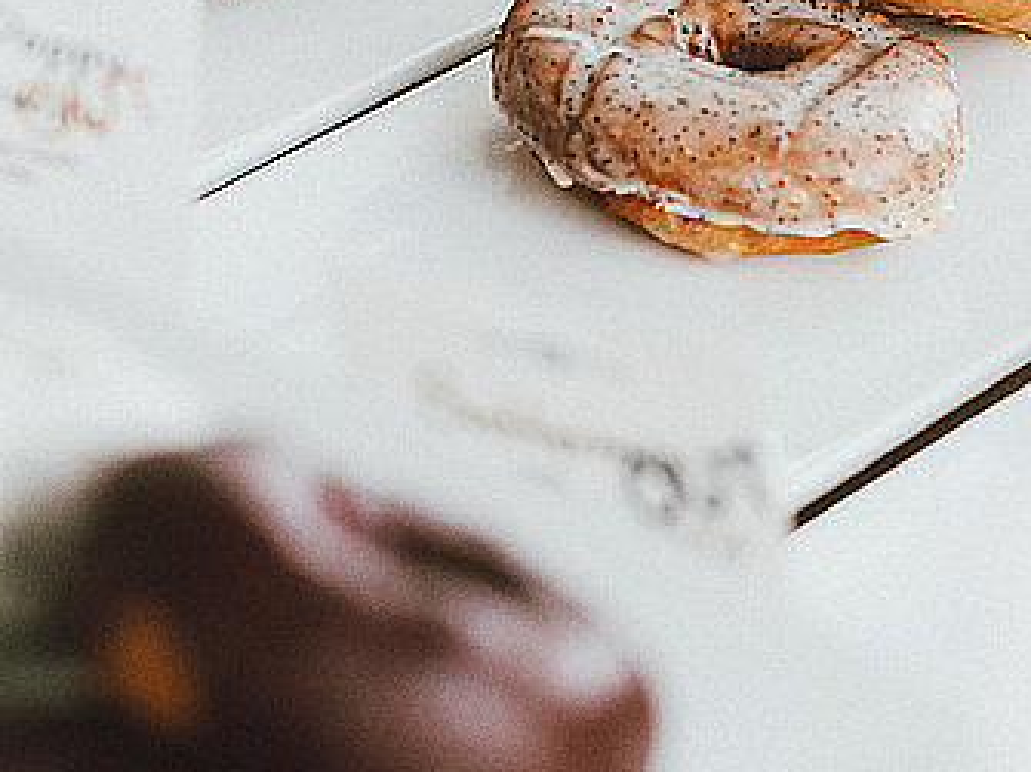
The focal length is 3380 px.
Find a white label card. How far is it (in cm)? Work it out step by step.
Pixel: (580, 407)
Opposite edges: (346, 306), (780, 499)
Size in pixels = √((780 − 346)² + (499 − 306)²) = 475 px
Real size ≈ 7.1 cm
Distance from the camera = focal length × real size / size in pixels = 3380 × 7.1 / 475 = 50.5 cm
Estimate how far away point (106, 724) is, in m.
0.47
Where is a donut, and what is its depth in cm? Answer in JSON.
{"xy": [355, 656], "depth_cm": 47.4}
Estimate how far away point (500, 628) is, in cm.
47.9
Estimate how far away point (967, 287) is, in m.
0.67
